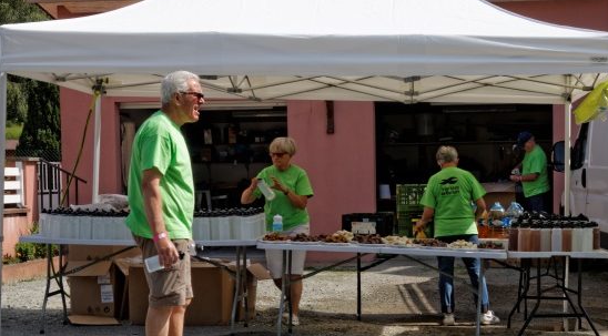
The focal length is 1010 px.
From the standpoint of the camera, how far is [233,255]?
9758 millimetres

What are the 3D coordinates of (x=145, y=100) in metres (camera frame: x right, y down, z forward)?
(-2.31, -0.99, 14.81)

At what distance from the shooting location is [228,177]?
56.3 ft

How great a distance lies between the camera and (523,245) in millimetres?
7563

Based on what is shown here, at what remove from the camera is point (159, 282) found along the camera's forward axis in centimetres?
578

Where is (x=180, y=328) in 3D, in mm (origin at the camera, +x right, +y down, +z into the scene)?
(-731, 951, 5980)

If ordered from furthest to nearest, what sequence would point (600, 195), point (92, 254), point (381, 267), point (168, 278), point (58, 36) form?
1. point (381, 267)
2. point (600, 195)
3. point (92, 254)
4. point (58, 36)
5. point (168, 278)

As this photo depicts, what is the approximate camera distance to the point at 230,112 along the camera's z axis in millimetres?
16864

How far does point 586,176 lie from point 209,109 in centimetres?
619

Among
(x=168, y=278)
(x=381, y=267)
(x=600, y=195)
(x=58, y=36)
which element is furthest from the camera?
(x=381, y=267)

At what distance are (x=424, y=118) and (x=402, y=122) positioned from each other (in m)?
0.40

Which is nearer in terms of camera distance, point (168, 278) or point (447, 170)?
point (168, 278)

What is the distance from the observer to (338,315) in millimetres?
9719

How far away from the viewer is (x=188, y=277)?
5.96 metres

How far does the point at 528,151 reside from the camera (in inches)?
496

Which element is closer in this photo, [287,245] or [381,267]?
[287,245]

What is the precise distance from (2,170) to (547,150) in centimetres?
940

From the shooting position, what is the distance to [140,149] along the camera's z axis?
5.83m

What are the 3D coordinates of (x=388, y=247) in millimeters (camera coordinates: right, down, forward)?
(658, 619, 7822)

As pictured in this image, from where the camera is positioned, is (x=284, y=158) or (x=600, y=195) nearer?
(x=284, y=158)

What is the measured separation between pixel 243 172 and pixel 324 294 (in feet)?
20.4

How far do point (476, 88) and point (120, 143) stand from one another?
7.08m

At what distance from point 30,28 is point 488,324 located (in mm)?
4671
